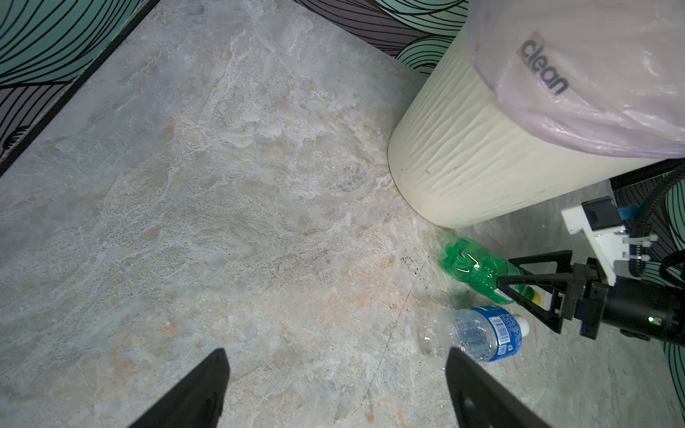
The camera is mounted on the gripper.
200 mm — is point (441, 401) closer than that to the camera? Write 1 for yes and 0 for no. 0
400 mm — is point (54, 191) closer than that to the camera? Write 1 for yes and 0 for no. 1
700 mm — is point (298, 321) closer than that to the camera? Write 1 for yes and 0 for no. 1
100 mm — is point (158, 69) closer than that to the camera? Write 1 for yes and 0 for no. 0
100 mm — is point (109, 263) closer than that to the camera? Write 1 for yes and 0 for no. 0
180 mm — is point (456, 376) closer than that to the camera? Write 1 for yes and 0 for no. 1
